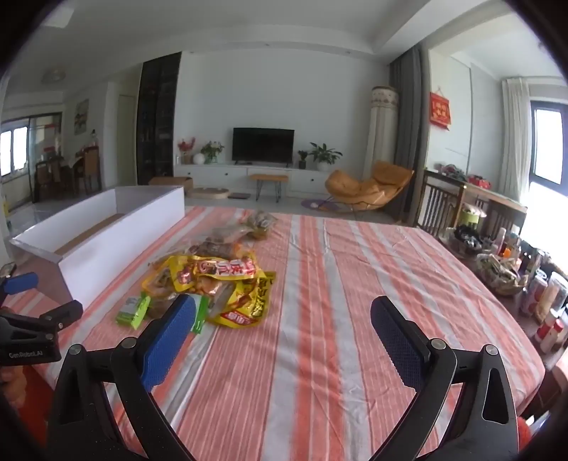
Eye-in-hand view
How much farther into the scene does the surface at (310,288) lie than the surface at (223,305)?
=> Approximately 0.08 metres.
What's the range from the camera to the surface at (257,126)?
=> Approximately 2.83 metres.
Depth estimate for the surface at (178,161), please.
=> Approximately 3.02 metres.
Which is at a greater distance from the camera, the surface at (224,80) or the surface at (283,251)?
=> The surface at (224,80).
